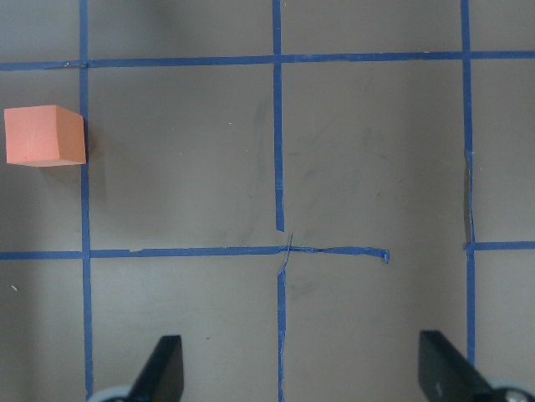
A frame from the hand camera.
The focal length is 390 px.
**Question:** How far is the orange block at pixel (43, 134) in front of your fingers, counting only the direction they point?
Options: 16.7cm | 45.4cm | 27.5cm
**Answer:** 27.5cm

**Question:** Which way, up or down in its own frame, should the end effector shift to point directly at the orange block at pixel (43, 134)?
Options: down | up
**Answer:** up

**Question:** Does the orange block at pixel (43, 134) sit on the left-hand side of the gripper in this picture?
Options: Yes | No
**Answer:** Yes

